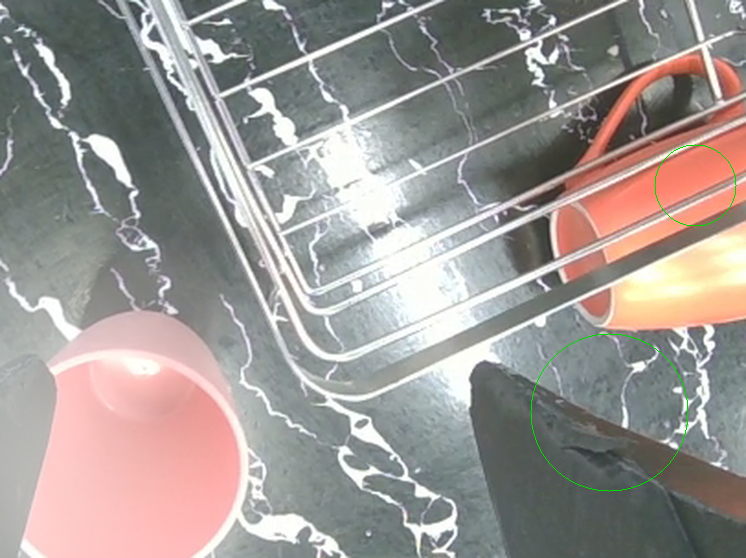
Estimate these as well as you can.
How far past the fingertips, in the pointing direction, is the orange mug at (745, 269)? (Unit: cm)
9.3 cm
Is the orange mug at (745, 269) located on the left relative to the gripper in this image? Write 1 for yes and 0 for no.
0
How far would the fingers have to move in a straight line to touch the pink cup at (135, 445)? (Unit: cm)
16.7 cm
